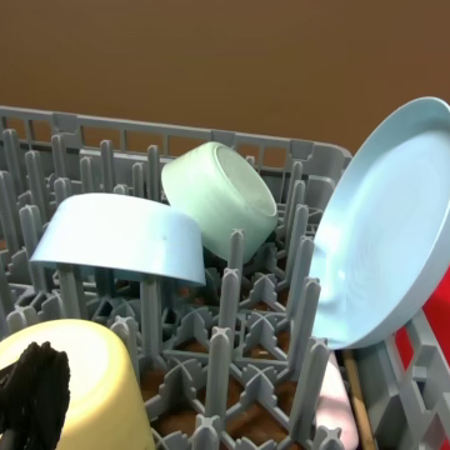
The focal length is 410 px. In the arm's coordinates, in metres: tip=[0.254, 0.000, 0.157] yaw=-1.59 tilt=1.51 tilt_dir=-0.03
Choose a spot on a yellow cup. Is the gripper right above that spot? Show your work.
Yellow cup: at (106, 424)
Spot straight below the gripper: below the picture
Error right in the picture ~ -0.050 m
Error up in the picture ~ 0.025 m
Picture right, in the arm's axes = (cos(yaw), sin(yaw)) = (cos(-1.59), sin(-1.59)) = (-0.019, -1.000)
Picture up, in the arm's axes = (-sin(yaw), cos(yaw)) = (1.000, -0.019)
Move = error right * picture right + error up * picture up = -0.050 * (-0.019, -1.000) + 0.025 * (1.000, -0.019) = (0.026, 0.050) m
Goal = tip + move = (0.254, 0.000) + (0.026, 0.050) = (0.280, 0.050) m
Distance to move = sqrt(0.026**2 + 0.050**2) = 0.056 m
Lined up (within 0.02 m)? 0.056 >= 0.02, so no
